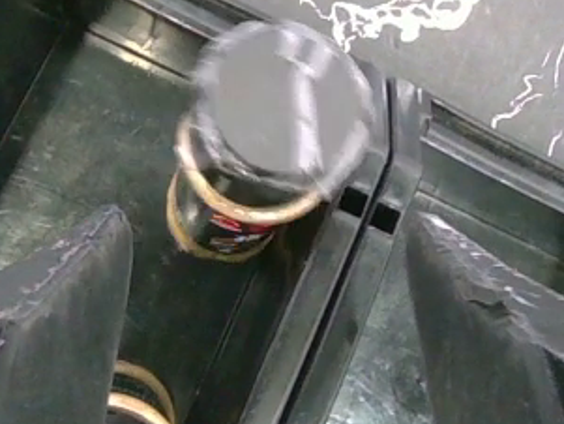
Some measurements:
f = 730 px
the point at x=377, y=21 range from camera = 27.7 cm
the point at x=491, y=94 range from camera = 28.4 cm
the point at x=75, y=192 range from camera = 25.3 cm
